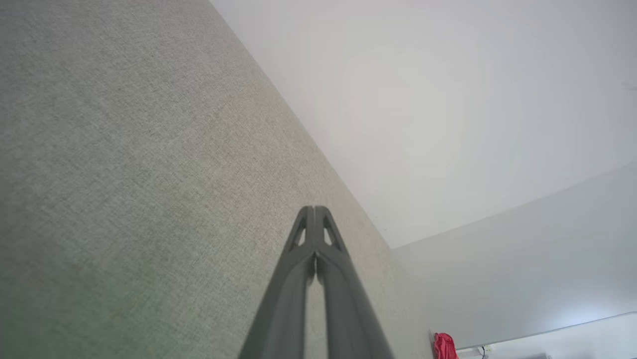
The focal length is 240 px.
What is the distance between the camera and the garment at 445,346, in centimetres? 50.8 centimetres, roughly.
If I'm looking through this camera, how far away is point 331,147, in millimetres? Its depth is about 696 millimetres.
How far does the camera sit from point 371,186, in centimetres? 74.9 centimetres or so.
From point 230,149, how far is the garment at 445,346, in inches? My estimate is 23.9 inches.
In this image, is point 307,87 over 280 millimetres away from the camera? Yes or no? yes
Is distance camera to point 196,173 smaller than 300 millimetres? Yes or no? yes
